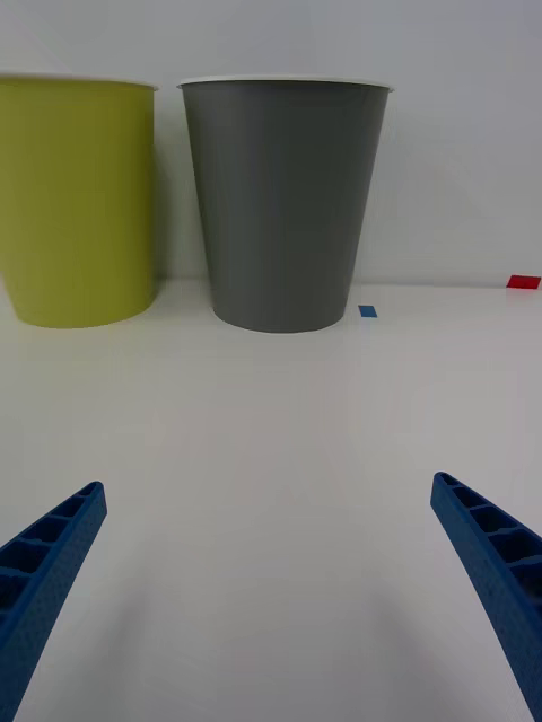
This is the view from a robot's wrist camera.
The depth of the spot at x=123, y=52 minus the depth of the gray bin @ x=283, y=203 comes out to 0.09 m.
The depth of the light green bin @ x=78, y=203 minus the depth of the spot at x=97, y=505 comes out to 0.26 m.
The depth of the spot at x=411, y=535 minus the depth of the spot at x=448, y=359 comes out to -0.19 m.
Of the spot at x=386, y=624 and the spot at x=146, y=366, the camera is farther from the spot at x=146, y=366.
